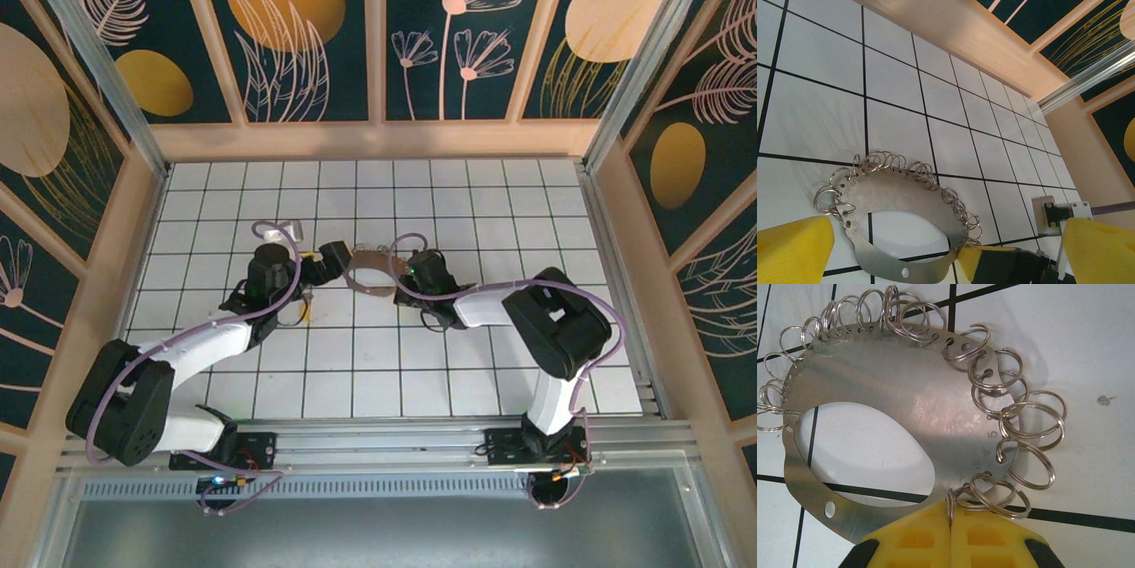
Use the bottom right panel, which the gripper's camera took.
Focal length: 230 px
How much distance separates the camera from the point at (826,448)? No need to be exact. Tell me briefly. That's 14 cm.
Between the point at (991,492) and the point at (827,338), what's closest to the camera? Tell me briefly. The point at (991,492) is nearer.
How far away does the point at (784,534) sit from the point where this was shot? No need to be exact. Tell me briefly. Roughly 15 cm.
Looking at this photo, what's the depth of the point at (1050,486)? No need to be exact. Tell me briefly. 8 cm from the camera.
